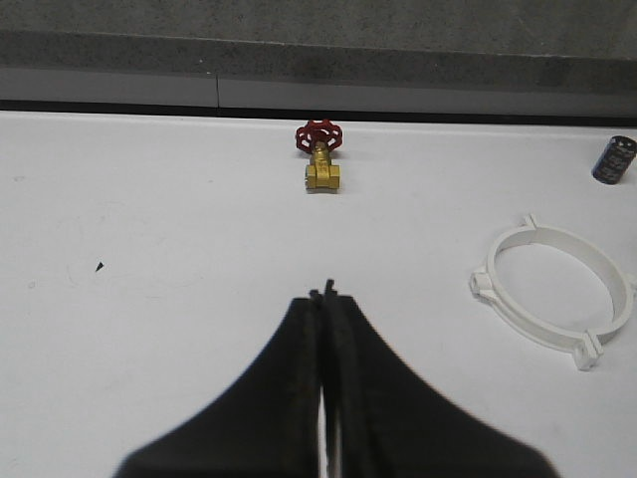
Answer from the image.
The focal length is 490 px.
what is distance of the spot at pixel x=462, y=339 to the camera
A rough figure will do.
About 39cm
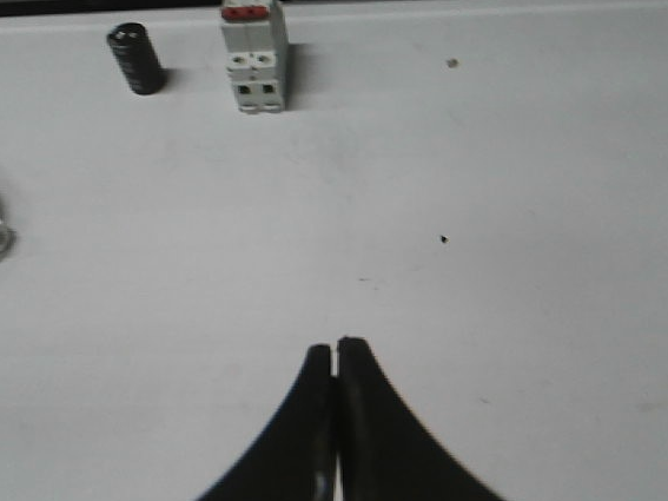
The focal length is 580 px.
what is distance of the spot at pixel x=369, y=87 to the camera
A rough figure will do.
About 45cm
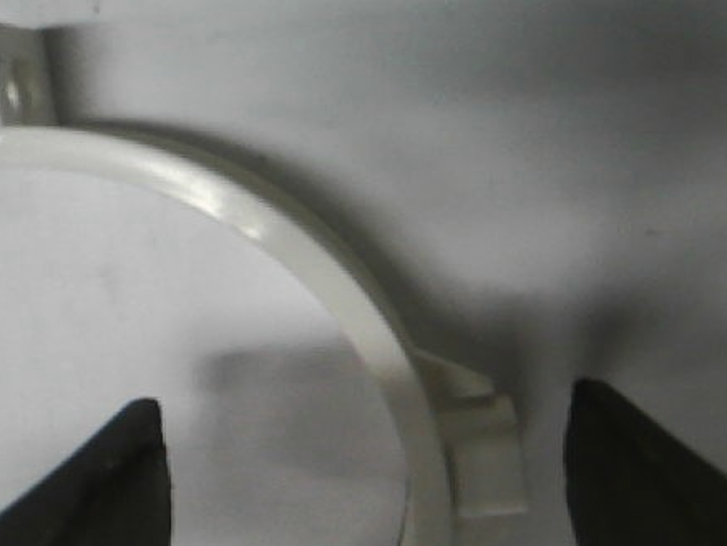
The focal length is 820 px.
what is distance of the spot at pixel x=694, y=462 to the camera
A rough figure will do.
About 9cm
